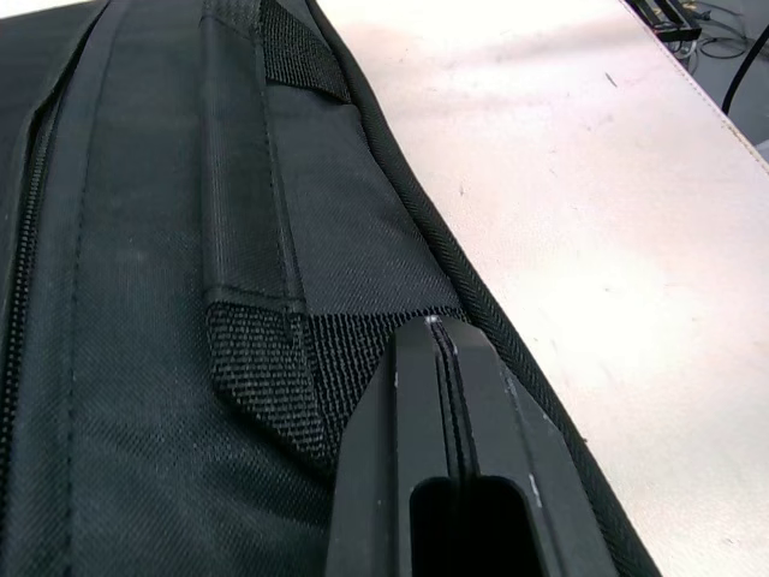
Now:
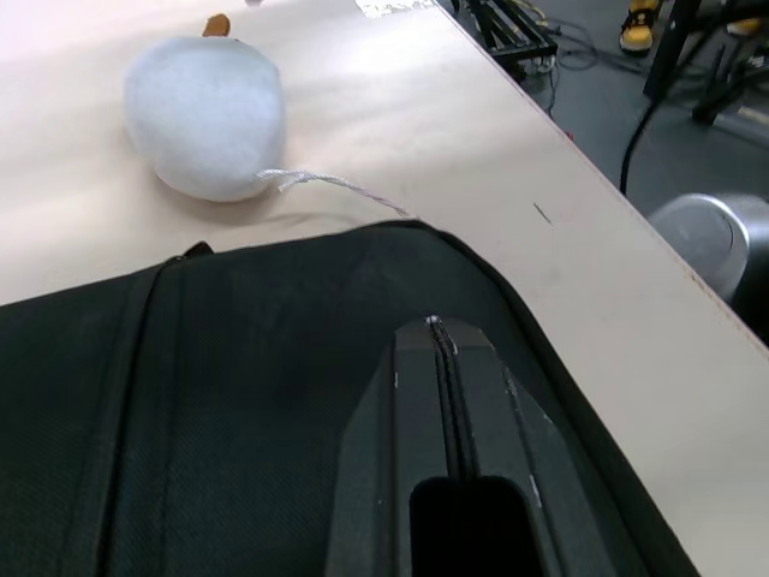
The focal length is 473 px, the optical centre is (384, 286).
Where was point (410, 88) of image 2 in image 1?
out of view
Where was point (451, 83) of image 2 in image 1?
out of view
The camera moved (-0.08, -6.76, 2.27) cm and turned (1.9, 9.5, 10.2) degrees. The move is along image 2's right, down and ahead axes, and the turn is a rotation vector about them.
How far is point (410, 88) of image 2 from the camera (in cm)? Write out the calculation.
Same point in image 1: out of view, so can't triangulate
Depth ≈ 25.9 cm
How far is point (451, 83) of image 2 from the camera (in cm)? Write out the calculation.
Same point in image 1: out of view, so can't triangulate
Depth ≈ 26.2 cm
